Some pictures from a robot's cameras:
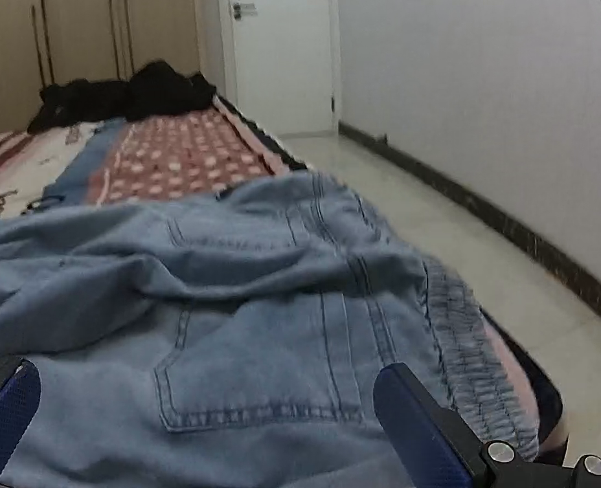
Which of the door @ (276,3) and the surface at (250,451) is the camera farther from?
The door @ (276,3)
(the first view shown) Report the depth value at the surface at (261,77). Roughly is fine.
9 feet
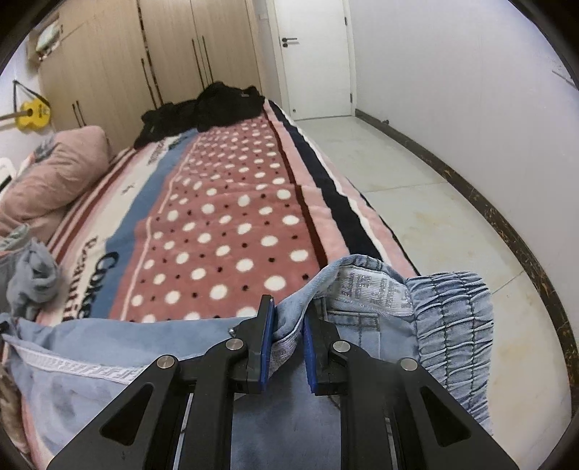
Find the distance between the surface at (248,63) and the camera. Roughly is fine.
4 feet
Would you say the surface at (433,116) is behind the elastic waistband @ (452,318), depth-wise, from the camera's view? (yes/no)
Yes
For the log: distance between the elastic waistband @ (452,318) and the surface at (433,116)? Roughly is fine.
6 feet
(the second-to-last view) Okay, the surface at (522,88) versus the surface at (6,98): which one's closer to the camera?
The surface at (522,88)
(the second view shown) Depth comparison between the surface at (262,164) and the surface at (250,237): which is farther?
The surface at (262,164)
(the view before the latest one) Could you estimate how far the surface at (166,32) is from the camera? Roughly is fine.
6 feet
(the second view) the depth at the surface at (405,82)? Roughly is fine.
4 feet
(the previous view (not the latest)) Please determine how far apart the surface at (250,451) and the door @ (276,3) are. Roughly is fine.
10 feet
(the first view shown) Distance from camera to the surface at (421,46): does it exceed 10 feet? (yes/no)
No
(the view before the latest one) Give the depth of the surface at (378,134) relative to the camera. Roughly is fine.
9 feet
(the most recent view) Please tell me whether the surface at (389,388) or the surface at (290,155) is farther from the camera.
The surface at (290,155)
